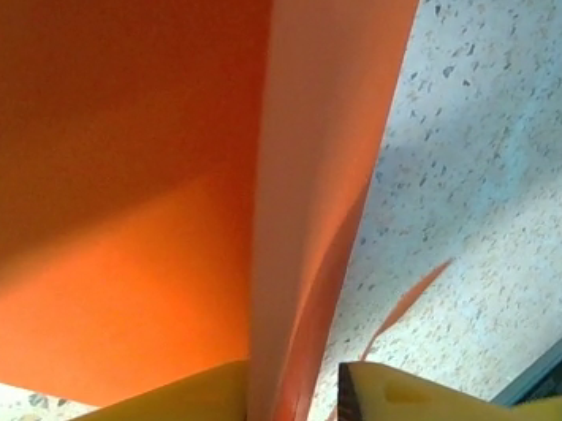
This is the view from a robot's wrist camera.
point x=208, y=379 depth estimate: 0.083 metres.
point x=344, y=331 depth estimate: 0.192 metres.
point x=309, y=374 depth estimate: 0.178 metres.
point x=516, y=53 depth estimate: 0.178 metres.
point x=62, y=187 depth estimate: 0.093 metres.
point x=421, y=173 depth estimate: 0.175 metres.
